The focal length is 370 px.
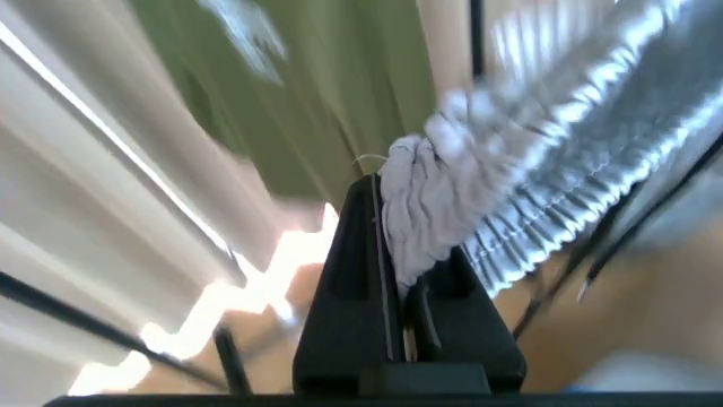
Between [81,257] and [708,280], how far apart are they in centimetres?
131.6

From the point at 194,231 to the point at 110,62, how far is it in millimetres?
361

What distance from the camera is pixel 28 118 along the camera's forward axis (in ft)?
1.748

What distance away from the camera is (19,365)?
78.3 cm

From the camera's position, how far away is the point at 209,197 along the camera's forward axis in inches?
31.13

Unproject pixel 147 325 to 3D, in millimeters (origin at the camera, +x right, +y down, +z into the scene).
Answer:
(-507, 297, 883)

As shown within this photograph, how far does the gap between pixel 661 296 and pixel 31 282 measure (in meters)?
1.286

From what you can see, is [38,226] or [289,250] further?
[289,250]

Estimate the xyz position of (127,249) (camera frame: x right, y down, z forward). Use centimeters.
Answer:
(-47.1, 9.6, 75.0)

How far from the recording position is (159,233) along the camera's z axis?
0.753 m

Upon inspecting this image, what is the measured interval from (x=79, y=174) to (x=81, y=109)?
11.6 cm

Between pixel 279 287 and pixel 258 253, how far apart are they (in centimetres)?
14.7

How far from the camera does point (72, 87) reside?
0.547 m

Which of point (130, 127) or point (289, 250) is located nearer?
point (130, 127)

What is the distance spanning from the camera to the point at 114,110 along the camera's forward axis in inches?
23.58

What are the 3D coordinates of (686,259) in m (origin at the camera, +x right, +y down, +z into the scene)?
(0.759, 0.133, 0.842)

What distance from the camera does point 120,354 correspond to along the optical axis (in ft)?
2.950

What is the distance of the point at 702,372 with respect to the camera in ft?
2.363

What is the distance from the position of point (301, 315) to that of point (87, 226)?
0.538 meters

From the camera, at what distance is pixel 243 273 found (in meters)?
0.939

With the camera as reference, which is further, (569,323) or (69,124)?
(569,323)
